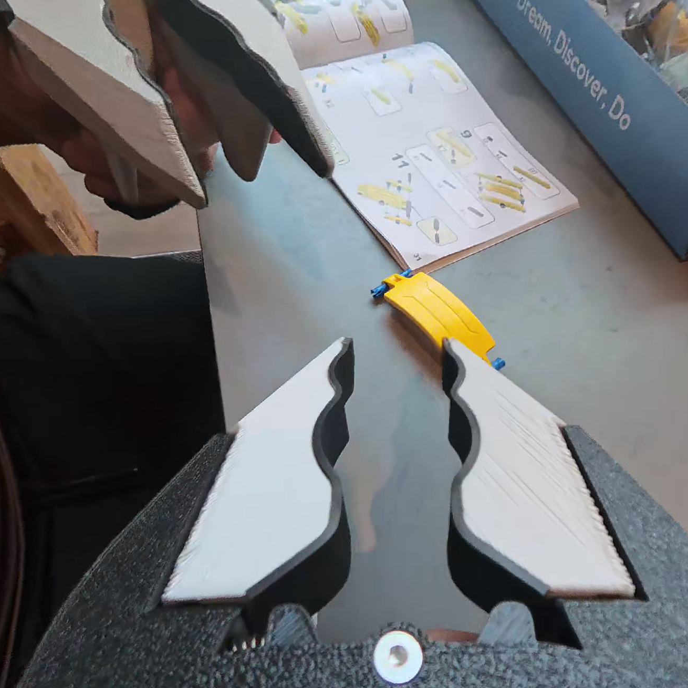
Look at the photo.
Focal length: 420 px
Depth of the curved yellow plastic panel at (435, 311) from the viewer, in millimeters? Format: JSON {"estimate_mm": 189}
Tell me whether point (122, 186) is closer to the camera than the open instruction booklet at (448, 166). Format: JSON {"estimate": true}
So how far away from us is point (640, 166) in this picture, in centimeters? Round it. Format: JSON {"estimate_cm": 24}
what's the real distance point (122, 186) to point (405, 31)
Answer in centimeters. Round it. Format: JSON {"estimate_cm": 26}
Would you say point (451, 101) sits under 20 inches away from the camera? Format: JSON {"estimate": true}
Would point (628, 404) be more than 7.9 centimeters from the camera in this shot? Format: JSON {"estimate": true}
